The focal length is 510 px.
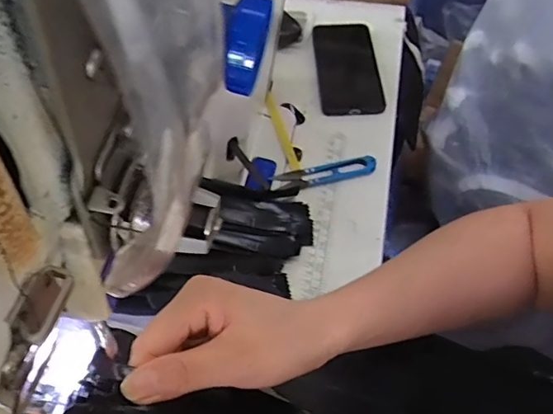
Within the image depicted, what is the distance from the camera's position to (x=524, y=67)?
0.576 meters

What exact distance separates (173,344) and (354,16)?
0.593 meters

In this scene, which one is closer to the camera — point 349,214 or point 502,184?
point 349,214

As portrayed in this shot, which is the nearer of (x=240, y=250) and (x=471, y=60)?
(x=240, y=250)

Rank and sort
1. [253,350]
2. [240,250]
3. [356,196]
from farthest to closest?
1. [356,196]
2. [240,250]
3. [253,350]

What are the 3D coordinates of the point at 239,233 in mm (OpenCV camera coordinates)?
(-35, 26, 486)

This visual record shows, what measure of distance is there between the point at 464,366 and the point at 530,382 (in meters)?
0.061

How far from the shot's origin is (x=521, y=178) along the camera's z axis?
599 mm

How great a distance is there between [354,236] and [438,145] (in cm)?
24.8

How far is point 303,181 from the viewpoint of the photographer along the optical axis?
54.7 centimetres

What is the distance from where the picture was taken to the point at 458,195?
66.6 cm

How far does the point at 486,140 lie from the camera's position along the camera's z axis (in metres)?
0.637

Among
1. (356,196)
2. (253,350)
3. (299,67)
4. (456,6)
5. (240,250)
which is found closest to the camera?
(253,350)

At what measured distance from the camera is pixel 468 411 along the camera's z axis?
47.3 cm

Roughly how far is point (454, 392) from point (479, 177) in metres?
0.280

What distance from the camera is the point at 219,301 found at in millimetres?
268

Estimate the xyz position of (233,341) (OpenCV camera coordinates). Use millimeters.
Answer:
(-22, 71, 265)

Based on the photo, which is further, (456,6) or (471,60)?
(456,6)

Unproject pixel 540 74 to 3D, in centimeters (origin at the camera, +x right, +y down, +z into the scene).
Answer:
(29.3, -14.7, 56.4)

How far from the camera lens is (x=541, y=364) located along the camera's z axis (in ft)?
1.688

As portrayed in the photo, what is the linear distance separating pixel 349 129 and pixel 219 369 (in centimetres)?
40.1

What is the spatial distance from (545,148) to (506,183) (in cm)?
6.4

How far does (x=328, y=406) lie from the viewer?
0.489 meters
